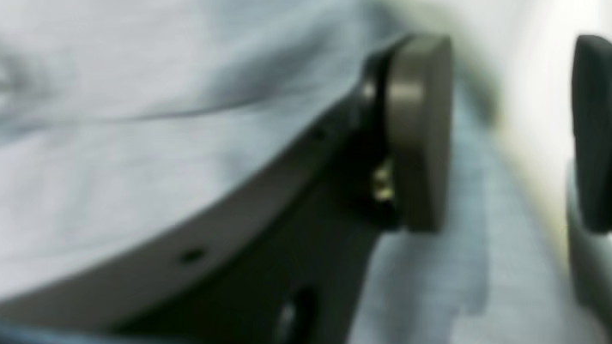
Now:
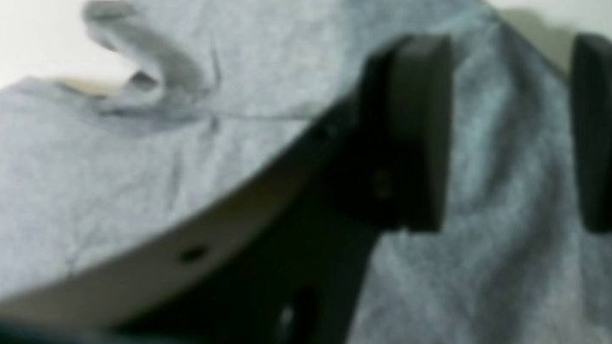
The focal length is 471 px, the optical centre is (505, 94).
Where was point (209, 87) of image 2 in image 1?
[57, 88]
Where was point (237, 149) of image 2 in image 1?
[99, 156]
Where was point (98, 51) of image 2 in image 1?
out of view
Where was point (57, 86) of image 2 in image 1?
out of view
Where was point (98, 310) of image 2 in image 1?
on the gripper
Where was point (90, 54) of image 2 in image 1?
out of view
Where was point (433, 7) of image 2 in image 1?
out of view
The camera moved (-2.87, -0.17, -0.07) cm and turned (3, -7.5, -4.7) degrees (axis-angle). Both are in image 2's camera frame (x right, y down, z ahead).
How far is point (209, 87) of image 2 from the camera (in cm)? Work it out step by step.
Match in image 1: (57, 88)
Lens distortion: too large to triangulate
Estimated depth ≈ 27.1 cm
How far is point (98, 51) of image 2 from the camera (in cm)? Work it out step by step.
Match in image 1: out of view, so can't triangulate
Estimated depth ≈ 31.2 cm
